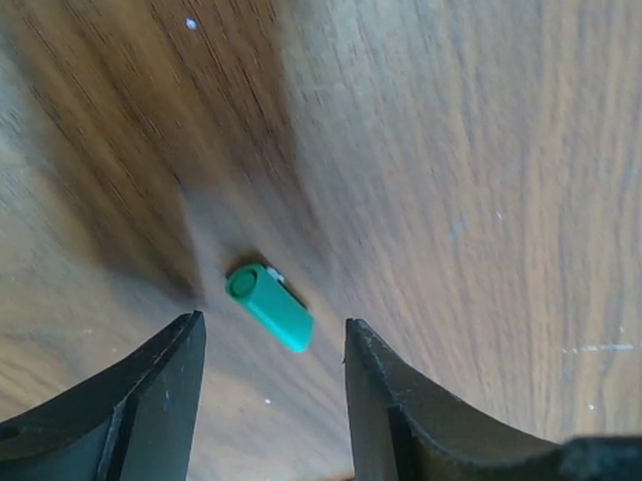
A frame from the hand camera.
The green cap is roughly 0.011 m across.
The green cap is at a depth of 0.144 m.
